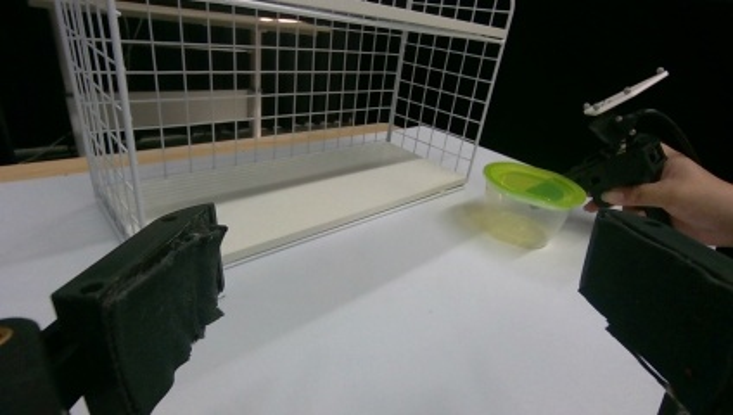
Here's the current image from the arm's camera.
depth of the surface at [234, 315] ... 0.254 meters
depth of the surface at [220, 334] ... 0.239 meters
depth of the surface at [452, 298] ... 0.304 meters
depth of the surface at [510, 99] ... 0.848 meters
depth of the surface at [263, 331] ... 0.247 meters
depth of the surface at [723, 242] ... 0.371 meters
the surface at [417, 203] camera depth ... 0.449 meters
